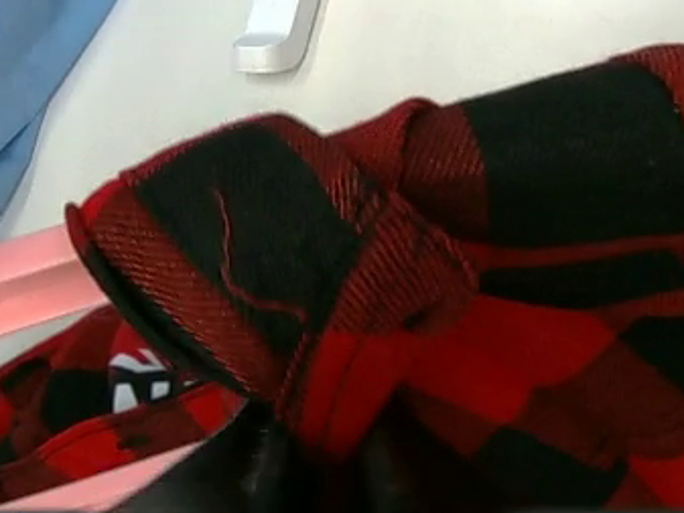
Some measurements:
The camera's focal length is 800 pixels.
Q: How far from the camera would you say the point at <67, 69> is? Answer in cm.
A: 48.6
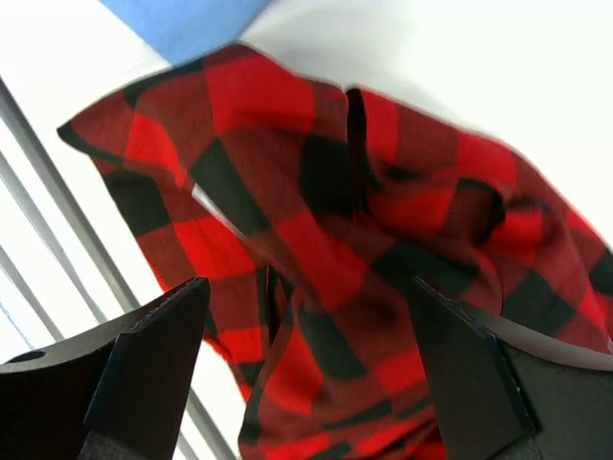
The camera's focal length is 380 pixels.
Q: How far from the camera would you say the point at <169, 318> is? Answer in cm.
A: 10.9
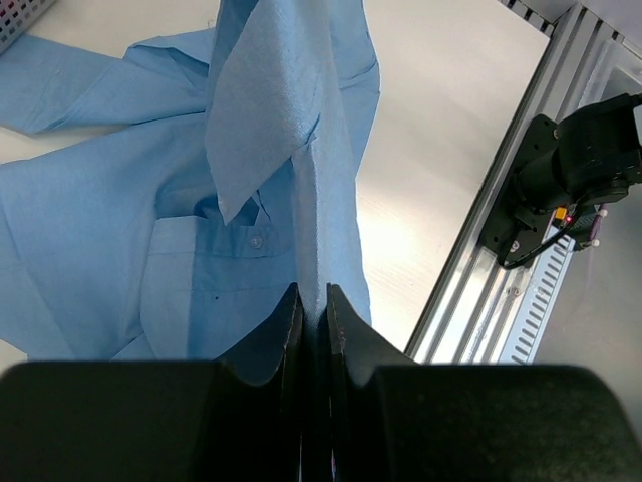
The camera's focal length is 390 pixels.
Q: How far from the camera would you say the point at <329, 164> is? Answer in cm.
A: 14.6
